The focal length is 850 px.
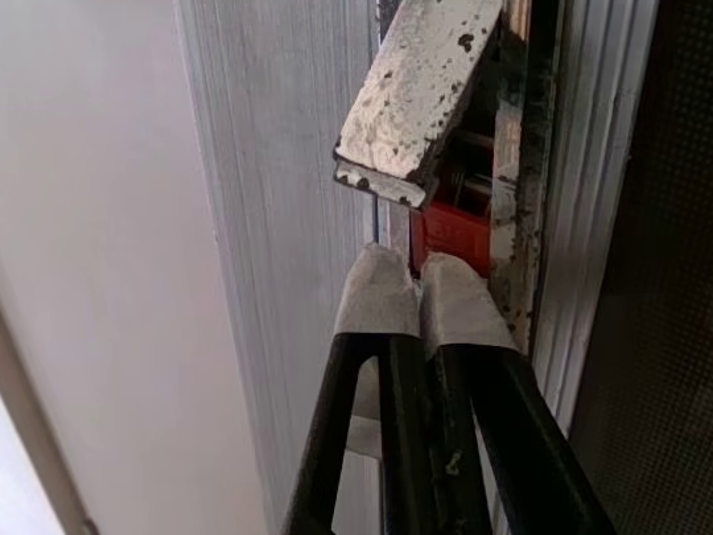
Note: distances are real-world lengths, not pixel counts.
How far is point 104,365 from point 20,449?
300mm

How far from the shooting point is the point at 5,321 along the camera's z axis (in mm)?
869

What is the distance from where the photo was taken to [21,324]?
83.8 centimetres

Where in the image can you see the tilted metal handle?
[412, 93]

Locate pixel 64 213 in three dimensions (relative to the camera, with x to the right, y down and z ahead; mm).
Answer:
(-222, -40, 643)

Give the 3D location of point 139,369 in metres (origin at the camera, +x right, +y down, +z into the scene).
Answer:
(-0.184, 0.087, 0.714)

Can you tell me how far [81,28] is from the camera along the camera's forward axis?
50.2 centimetres

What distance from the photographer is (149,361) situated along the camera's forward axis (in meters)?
0.689

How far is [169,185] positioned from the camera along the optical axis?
0.537 metres

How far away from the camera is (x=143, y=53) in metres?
0.480

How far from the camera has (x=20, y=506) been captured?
112.6 cm

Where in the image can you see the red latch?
(452, 234)

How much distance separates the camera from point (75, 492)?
104.9cm
